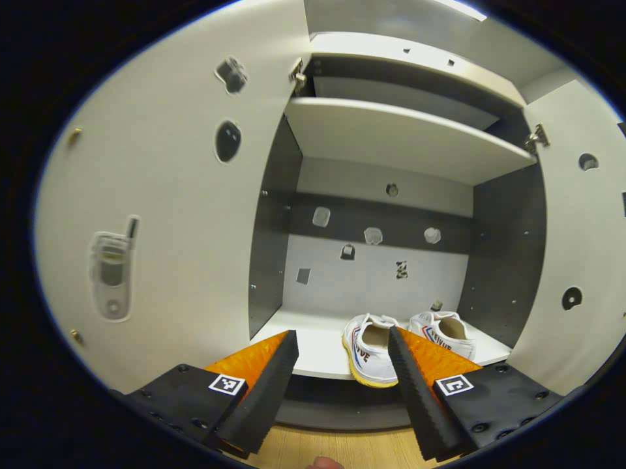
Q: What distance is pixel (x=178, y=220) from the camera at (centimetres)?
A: Roughly 13.1 centimetres.
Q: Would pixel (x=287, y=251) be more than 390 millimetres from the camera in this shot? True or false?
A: True.
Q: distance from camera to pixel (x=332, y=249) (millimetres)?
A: Roughly 524 millimetres.
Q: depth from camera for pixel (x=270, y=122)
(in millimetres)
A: Roughly 246 millimetres.
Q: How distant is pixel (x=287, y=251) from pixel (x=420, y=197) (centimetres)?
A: Roughly 39.1 centimetres.
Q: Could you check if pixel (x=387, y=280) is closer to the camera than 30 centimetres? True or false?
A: False.
